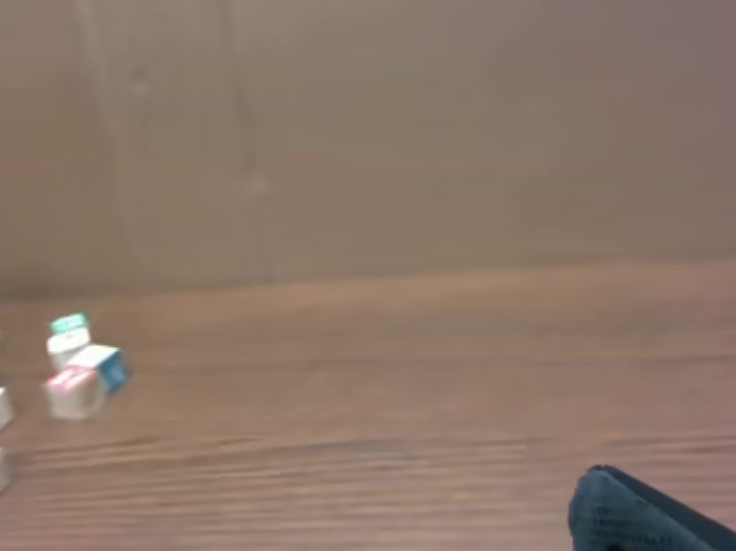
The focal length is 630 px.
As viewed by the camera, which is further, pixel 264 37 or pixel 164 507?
pixel 264 37

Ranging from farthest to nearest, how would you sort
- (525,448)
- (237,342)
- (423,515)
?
(237,342) > (525,448) > (423,515)

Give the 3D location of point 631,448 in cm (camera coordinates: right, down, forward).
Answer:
(15.0, 10.0, 38.6)

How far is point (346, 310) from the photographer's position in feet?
1.913

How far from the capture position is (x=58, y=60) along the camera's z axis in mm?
577

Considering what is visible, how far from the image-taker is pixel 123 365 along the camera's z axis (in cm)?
52.4

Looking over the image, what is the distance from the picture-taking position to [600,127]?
573 millimetres

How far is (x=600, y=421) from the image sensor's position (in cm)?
41.2

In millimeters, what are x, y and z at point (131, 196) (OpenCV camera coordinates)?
(-250, -84, 631)

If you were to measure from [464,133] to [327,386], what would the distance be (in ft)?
0.874

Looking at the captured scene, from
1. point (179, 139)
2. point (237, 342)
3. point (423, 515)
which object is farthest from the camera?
point (179, 139)

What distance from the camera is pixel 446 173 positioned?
0.597 meters

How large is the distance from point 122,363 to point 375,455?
0.234m

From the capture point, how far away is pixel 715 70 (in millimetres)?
548

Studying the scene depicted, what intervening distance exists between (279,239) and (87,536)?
355 mm

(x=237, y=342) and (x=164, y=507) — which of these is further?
(x=237, y=342)

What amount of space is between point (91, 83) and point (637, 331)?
0.535 meters

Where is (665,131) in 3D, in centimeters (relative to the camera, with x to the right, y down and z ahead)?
(25.1, -12.4, 57.1)

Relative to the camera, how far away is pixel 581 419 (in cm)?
41.3

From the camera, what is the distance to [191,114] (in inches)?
23.17

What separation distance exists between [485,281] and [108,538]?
400mm

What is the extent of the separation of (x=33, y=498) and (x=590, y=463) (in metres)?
0.343

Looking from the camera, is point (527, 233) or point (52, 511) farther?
point (527, 233)
